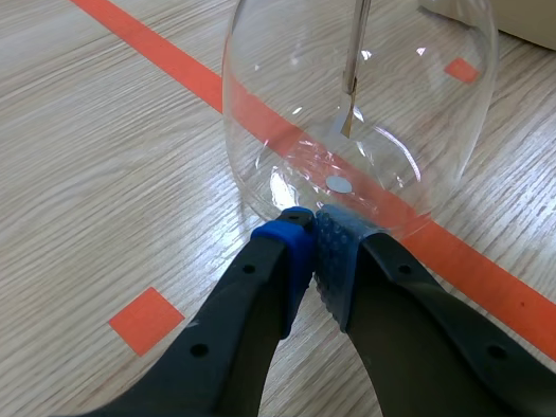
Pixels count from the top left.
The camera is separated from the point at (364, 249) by 9.7 cm.
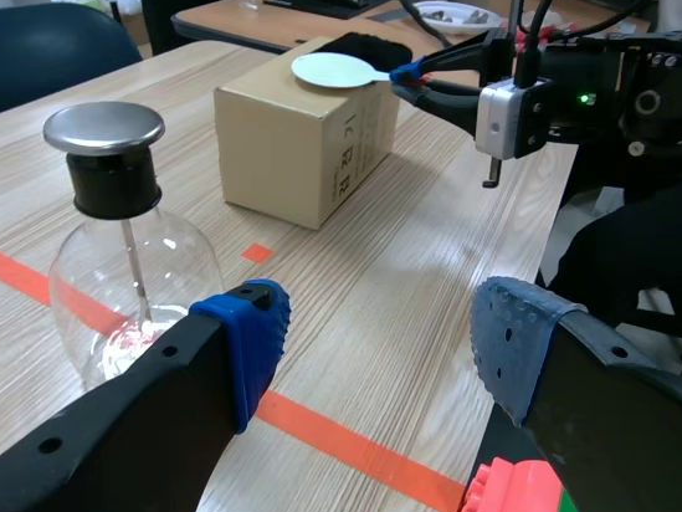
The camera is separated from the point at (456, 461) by 26.5 cm.
